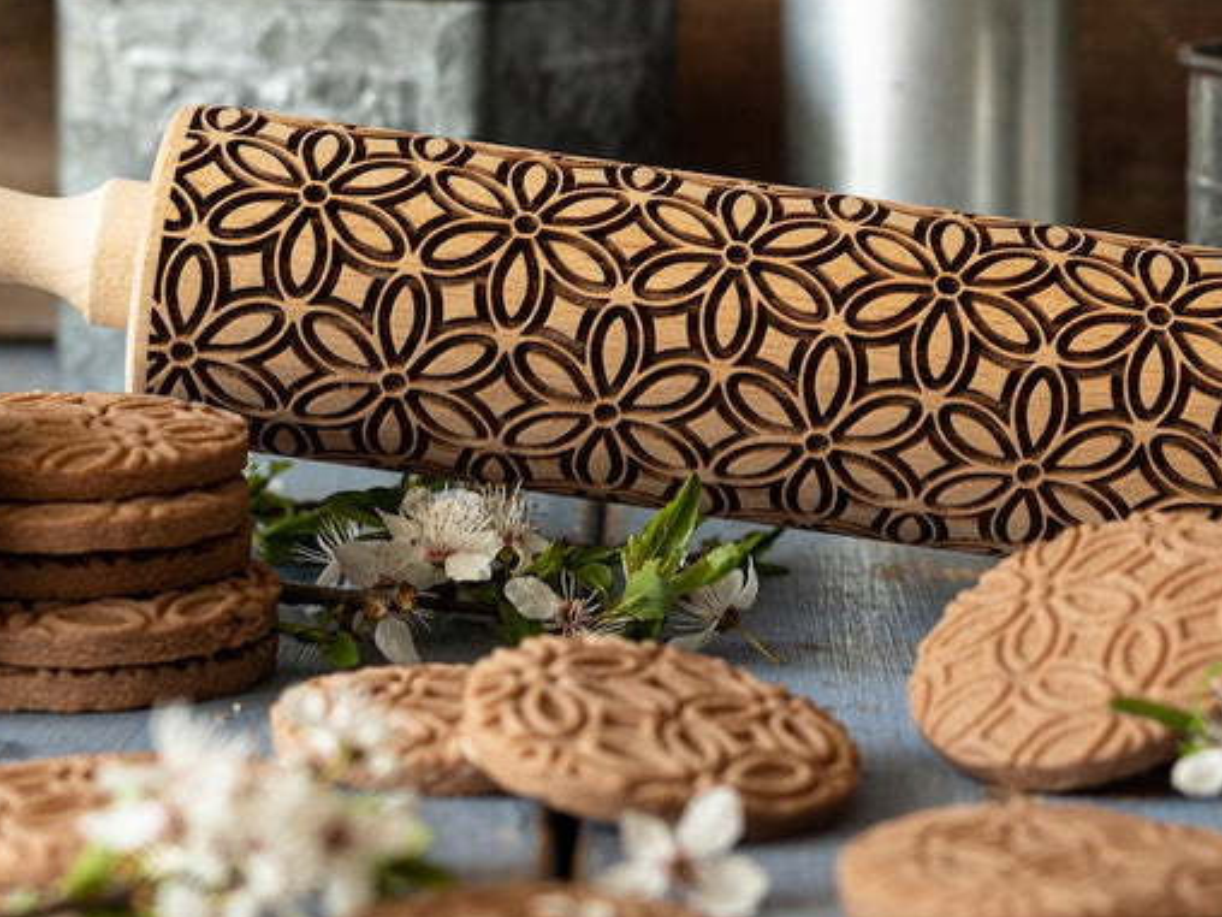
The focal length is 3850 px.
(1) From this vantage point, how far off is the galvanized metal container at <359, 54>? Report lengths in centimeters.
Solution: 87.1 cm
